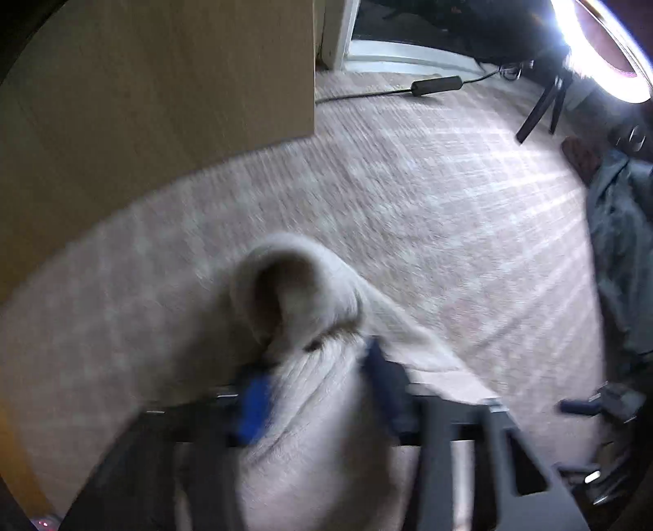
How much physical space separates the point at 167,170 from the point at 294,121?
4.13 inches

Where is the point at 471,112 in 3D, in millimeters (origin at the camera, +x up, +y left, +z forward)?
(221, -201, 243)

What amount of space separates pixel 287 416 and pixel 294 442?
0.046ft

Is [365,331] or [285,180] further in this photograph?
[285,180]

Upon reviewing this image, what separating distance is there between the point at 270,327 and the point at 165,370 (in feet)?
0.28

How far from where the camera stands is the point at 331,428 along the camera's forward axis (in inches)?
4.09

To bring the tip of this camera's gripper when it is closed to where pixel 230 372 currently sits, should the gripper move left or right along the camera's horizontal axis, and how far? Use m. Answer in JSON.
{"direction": "left", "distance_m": 0.057}

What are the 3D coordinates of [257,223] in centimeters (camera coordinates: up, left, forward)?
(3.5, 4.5, 16.4)

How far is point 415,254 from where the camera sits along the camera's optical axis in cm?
17.4

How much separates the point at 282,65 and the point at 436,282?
0.19 m

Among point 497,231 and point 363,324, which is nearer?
point 363,324

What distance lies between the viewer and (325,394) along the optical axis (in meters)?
0.11

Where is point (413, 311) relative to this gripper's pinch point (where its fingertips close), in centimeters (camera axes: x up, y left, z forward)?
(1.1, -6.2, 3.3)

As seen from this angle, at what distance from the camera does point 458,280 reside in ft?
0.57

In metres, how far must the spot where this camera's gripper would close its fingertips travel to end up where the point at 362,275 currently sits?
0.06

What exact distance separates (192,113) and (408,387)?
19.4 cm

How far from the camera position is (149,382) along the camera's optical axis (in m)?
0.13

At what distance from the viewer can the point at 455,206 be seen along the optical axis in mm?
192

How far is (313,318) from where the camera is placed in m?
0.11

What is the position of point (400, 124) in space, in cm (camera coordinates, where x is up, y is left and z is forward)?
(15.0, -7.6, 20.8)

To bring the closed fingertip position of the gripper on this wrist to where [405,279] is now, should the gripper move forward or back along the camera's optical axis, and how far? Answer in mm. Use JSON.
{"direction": "forward", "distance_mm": 38}

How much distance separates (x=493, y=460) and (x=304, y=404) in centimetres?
8.1

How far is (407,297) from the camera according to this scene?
165mm

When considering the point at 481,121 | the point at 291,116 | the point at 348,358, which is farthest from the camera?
the point at 481,121

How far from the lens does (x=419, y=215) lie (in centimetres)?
18.3

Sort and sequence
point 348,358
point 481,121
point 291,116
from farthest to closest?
point 481,121 > point 291,116 > point 348,358

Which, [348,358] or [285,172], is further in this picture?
[285,172]
